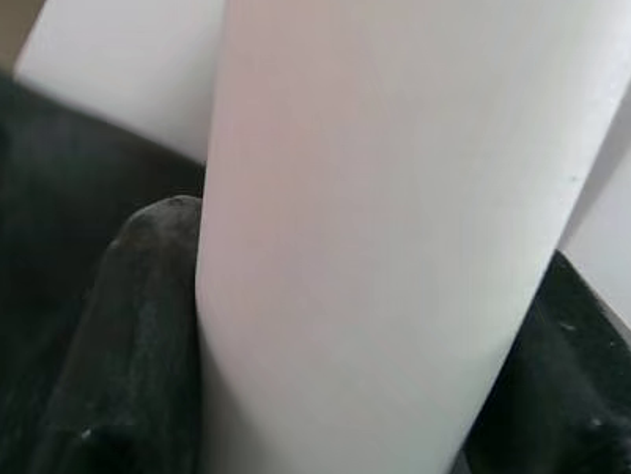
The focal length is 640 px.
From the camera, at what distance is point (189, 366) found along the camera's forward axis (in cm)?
6.3

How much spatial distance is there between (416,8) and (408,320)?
0.027 m

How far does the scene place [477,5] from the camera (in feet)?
0.170

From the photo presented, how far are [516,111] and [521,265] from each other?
0.015m

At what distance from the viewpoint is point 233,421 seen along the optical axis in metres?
0.066

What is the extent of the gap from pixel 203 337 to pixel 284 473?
0.63 inches

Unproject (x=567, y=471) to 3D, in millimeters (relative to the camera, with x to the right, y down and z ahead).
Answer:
(23, 21, 61)

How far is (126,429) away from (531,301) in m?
0.041

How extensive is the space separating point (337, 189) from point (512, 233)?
0.054ft

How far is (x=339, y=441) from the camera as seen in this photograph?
2.53 inches

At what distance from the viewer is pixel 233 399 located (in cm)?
6.5

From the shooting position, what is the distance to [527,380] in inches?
2.51

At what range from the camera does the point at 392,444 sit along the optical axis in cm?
6.6

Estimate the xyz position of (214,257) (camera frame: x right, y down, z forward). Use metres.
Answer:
(-0.010, 0.002, 0.063)

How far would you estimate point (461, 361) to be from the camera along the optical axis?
63mm

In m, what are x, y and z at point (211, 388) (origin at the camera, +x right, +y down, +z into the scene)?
(-0.011, 0.015, 0.066)

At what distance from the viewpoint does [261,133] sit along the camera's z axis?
56 millimetres
